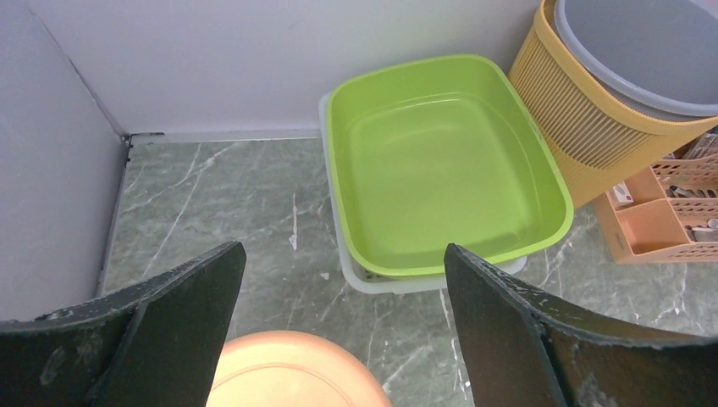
To reach the ribbed yellow bin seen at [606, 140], the hand has to go right.
To reach the green tub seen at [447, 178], the hand has to go right.
